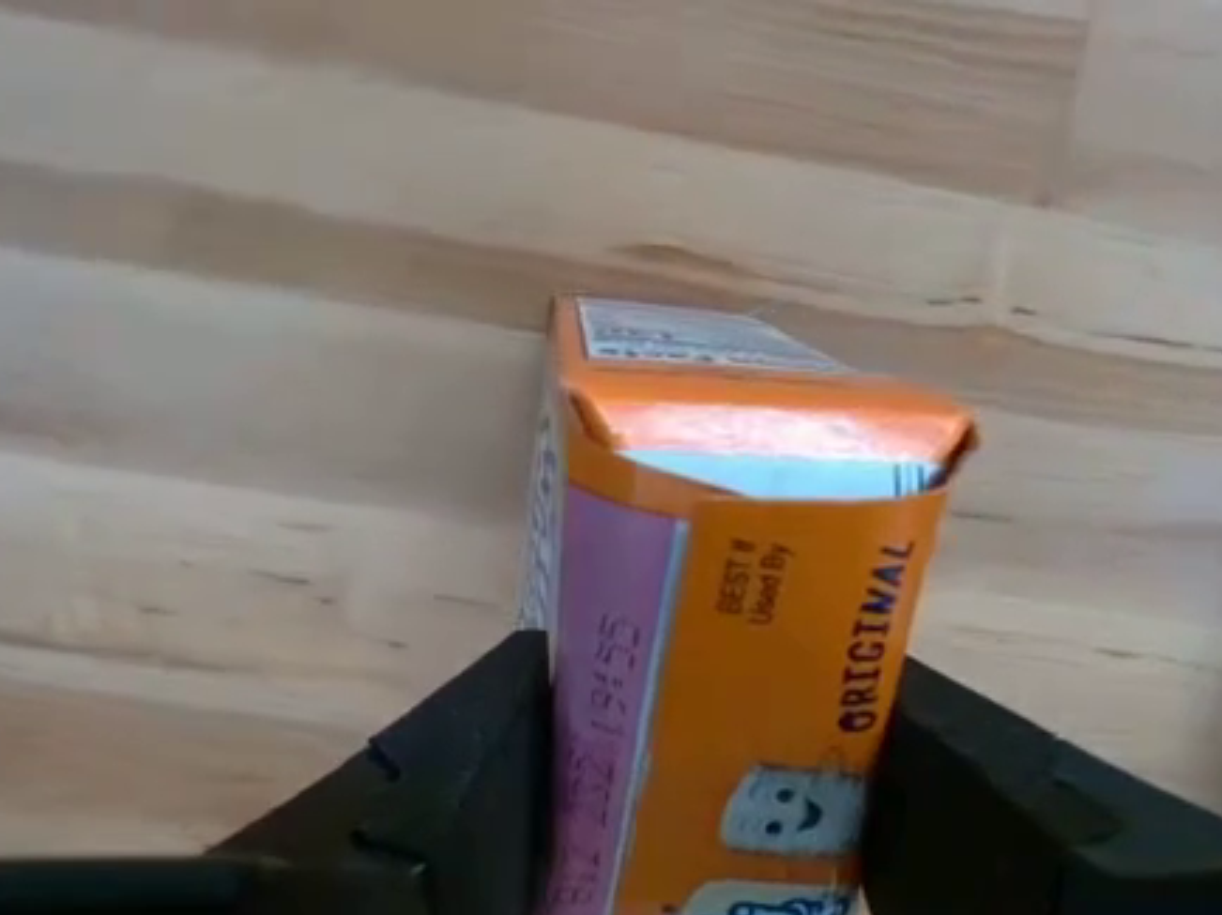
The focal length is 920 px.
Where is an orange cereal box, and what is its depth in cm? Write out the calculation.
Position in the image: (739, 654)
Edges: (547, 652), (894, 690)
Apparent size = √((894 - 547)² + (690 - 652)²) = 349 px
Real size ≈ 3.2 cm
Depth = focal length × real size / apparent size = 920 × 3.2 / 349 = 8.4 cm
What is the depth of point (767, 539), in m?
0.074
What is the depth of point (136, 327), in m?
0.191
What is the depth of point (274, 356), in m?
0.195
